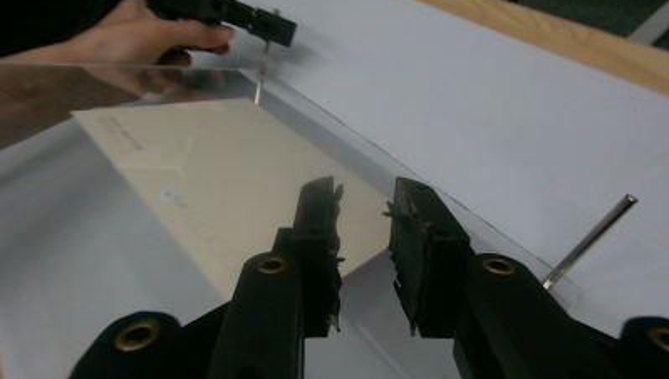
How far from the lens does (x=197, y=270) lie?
26.8 cm

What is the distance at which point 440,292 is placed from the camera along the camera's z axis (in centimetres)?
7.7

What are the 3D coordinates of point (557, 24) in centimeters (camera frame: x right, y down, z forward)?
(23.8, -17.6, 39.1)

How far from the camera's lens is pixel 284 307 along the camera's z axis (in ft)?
0.198

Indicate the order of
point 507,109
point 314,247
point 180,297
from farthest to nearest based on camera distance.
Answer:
point 507,109 → point 180,297 → point 314,247

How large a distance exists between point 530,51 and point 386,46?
0.454 feet

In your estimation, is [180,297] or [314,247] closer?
[314,247]

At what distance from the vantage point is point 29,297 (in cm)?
27.6

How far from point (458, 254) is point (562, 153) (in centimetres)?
25.7

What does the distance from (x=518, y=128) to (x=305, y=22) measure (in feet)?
0.893

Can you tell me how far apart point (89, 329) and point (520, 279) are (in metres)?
0.293

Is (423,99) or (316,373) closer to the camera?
(316,373)

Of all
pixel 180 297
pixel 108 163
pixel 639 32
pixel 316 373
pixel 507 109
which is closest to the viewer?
pixel 316 373

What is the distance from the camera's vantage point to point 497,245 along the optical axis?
0.246 metres

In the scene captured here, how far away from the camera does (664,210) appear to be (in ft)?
0.799

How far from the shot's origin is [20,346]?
0.838ft

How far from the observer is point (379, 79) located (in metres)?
0.357

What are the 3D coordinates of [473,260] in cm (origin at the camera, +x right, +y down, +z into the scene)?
(2.8, 1.4, 7.4)

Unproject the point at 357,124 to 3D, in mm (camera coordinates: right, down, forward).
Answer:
(21, -58, 327)

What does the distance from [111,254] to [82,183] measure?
9.5 cm

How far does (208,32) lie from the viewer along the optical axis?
0.994 feet

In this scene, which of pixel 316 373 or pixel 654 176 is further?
pixel 654 176

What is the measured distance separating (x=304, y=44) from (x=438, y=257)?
382mm
